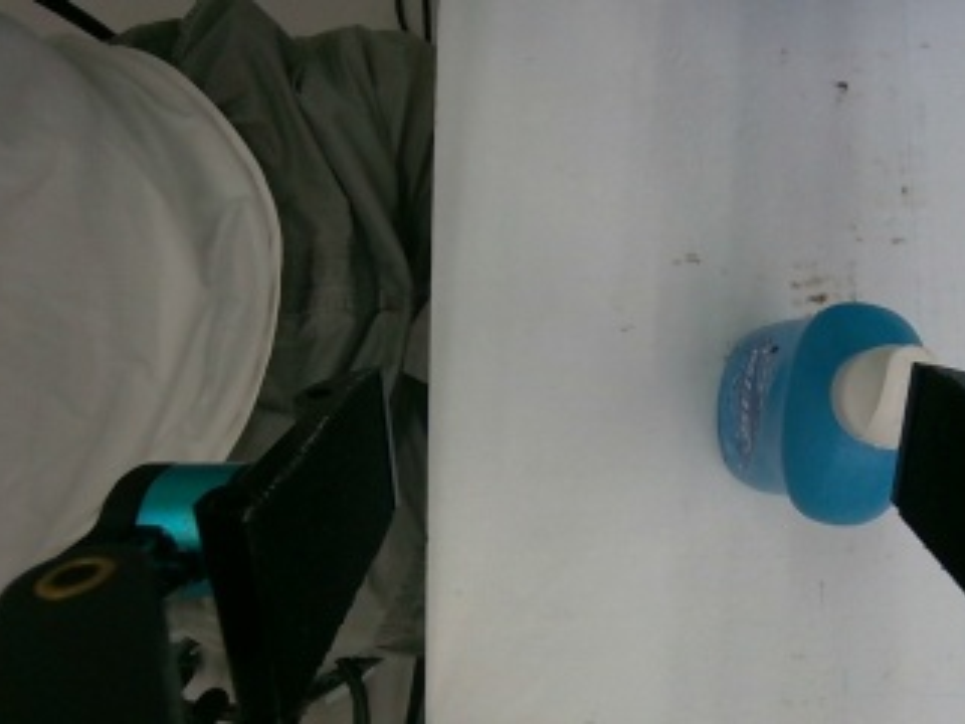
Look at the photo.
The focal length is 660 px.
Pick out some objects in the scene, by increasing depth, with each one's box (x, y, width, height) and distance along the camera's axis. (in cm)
blue plastic bottle: [718, 302, 202, 223], 24.8 cm
dark grey cloth: [118, 0, 316, 655], 42.8 cm

